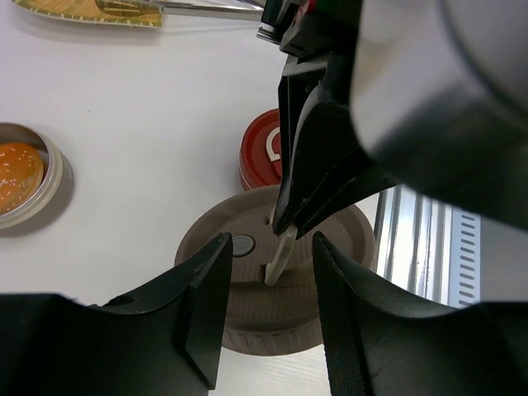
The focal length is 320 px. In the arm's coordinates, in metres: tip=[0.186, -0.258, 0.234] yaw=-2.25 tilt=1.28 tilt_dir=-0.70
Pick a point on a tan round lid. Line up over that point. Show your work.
Tan round lid: pixel (272, 321)
Going straight down, the gripper lands at: (265, 255)
Offset right in the picture ≈ 0.003 m
Offset up in the picture ≈ -0.035 m
Picture right, in the arm's axes = (cos(yaw), sin(yaw)) = (cos(-2.25), sin(-2.25)) = (-0.628, -0.778)
Picture up, in the arm's axes = (-sin(yaw), cos(yaw)) = (0.778, -0.628)
Move = offset right × picture right + offset up × picture up = 0.003 × (-0.628, -0.778) + (-0.035) × (0.778, -0.628) = (-0.029, 0.020) m
Target = tip + move = (0.186, -0.258) + (-0.029, 0.020) = (0.157, -0.238) m
Distance to move = √((-0.029)² + 0.020²) = 0.035 m
Lined up before moving (within 0.02 m)? 0.035 ≥ 0.02, so no
